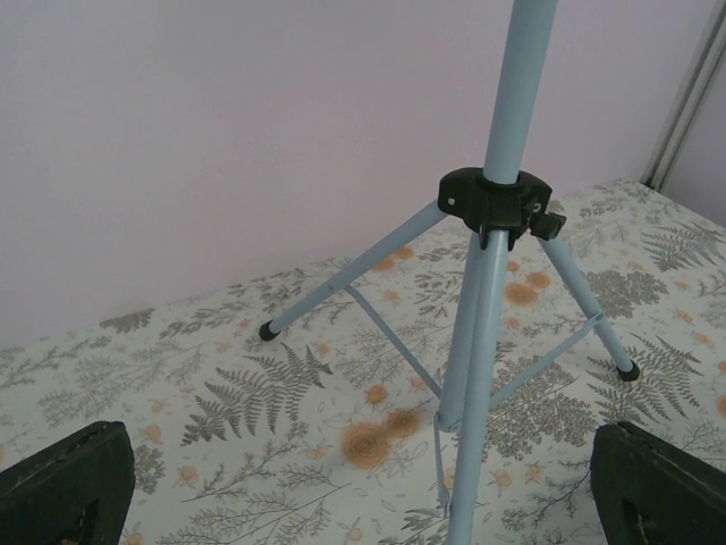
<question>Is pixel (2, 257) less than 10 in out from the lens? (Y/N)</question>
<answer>N</answer>
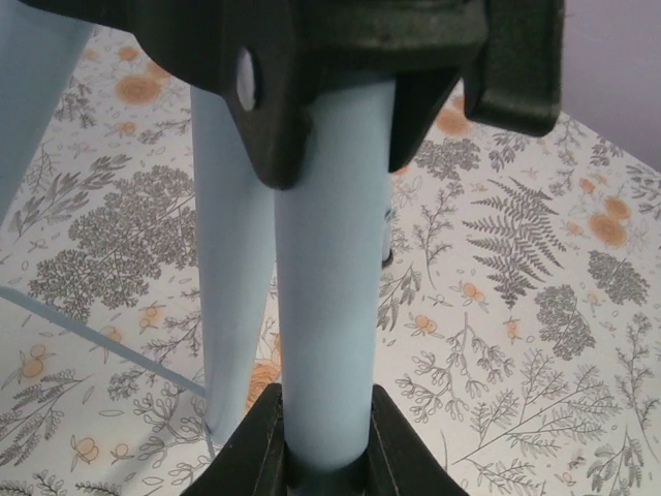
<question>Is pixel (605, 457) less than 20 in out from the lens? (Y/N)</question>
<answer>Y</answer>
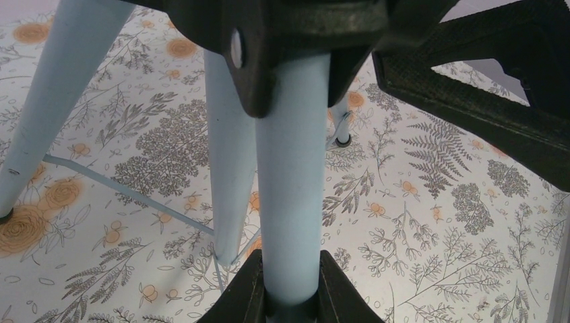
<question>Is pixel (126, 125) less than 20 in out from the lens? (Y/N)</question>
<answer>Y</answer>
